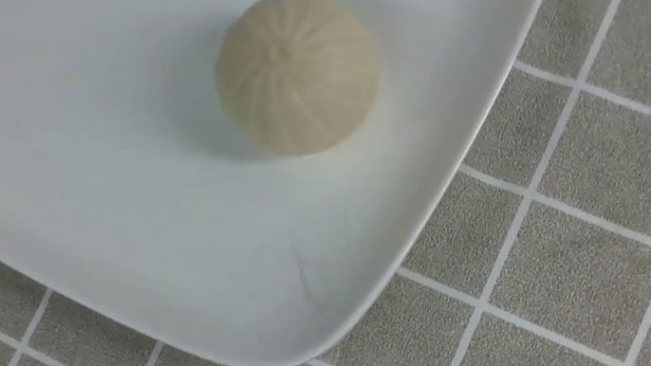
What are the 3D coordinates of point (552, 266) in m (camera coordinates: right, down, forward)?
(0.073, 0.027, 0.275)

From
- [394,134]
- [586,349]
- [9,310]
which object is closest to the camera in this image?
[586,349]

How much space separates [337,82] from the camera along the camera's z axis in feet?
0.88

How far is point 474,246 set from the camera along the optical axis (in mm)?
283

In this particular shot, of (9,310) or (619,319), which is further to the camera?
(9,310)

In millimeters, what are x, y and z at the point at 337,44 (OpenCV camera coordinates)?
(4, -43, 270)

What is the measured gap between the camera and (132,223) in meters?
0.31

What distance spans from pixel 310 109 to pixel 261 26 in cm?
3.1

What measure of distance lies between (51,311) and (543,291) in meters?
0.17

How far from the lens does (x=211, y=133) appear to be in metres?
0.31

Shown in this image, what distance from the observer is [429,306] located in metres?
0.28

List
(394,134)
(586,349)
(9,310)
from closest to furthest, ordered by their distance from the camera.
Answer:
(586,349), (394,134), (9,310)

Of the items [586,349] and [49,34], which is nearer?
[586,349]

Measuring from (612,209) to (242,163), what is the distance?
125 millimetres

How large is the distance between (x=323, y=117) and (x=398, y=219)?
0.04 meters

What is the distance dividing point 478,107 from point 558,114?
0.03 m

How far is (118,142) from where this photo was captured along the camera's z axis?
1.041ft

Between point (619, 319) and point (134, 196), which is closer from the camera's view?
point (619, 319)

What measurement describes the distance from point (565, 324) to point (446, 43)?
0.335 feet

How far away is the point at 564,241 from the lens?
277mm

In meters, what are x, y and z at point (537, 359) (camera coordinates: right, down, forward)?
(0.067, 0.056, 0.269)

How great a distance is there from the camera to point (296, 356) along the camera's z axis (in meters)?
0.27

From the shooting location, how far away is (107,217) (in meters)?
0.31
